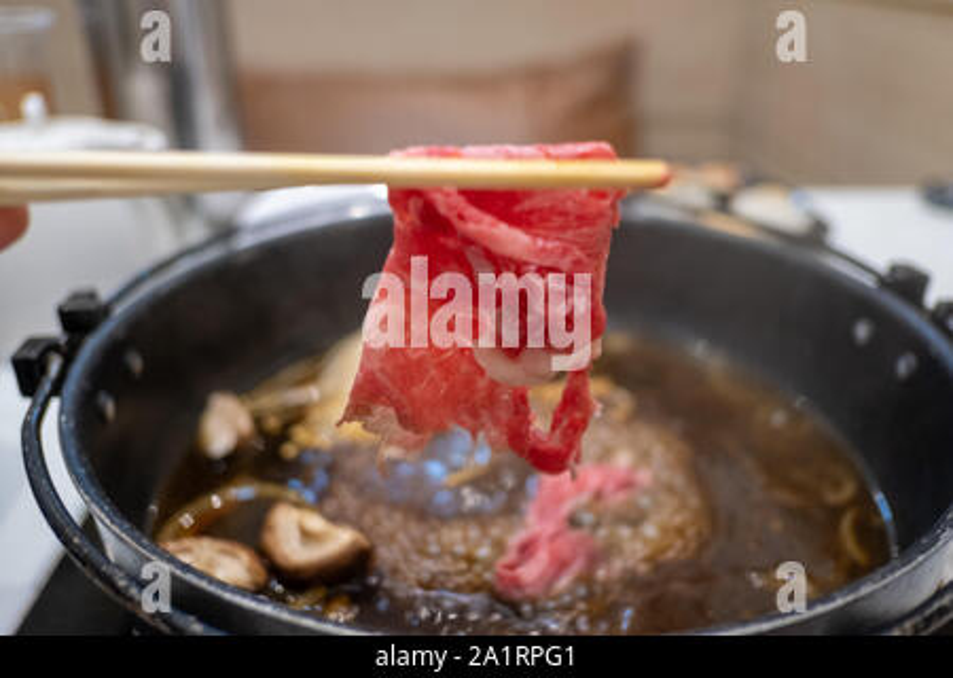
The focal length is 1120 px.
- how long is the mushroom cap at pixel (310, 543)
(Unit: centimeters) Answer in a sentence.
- The maximum extent of the mushroom cap at pixel (310, 543) is roughly 3.8 cm.
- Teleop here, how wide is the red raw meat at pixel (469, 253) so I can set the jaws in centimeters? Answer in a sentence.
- The red raw meat at pixel (469, 253) measures 6.9 cm across.
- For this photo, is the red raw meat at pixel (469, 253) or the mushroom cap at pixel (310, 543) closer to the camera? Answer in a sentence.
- Comparing how far the red raw meat at pixel (469, 253) and the mushroom cap at pixel (310, 543) are from the camera, the nearer is the red raw meat.
